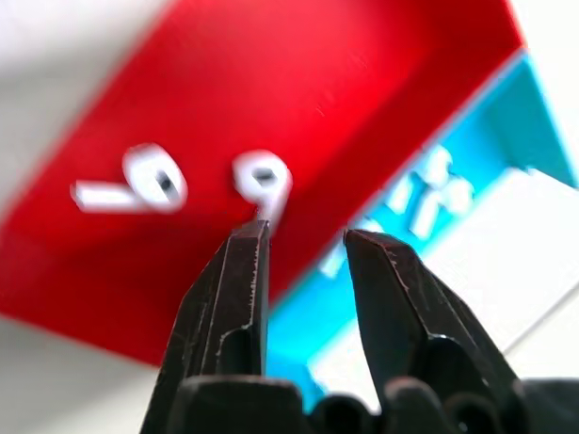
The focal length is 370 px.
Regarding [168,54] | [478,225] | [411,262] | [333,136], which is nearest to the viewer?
[411,262]

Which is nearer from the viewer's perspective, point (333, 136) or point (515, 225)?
point (333, 136)

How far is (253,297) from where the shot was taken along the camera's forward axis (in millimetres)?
67

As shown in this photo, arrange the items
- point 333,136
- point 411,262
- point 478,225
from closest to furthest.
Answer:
1. point 411,262
2. point 333,136
3. point 478,225

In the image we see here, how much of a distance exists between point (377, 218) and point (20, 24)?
12.7 cm

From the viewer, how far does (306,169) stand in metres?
0.133

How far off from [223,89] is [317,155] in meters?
0.040

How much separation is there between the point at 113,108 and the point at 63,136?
15 millimetres

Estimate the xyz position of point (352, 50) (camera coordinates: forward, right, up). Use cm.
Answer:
(11.9, 2.0, 5.3)

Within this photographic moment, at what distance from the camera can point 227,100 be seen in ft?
0.370

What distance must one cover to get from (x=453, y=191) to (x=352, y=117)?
0.180ft

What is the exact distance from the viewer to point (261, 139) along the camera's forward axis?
0.403ft

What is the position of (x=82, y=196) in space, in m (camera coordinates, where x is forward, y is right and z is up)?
(0.108, -0.061, 0.006)

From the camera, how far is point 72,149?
10.2cm

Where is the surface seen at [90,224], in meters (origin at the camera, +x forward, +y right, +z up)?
(0.114, -0.062, -0.002)

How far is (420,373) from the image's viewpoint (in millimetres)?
66

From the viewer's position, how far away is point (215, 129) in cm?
11.6

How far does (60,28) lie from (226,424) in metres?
0.097

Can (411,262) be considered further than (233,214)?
No

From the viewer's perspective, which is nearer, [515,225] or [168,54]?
[168,54]

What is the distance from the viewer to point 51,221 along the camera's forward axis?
0.109 m

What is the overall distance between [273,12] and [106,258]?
9.2 centimetres

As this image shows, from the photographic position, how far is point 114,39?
9.3 centimetres
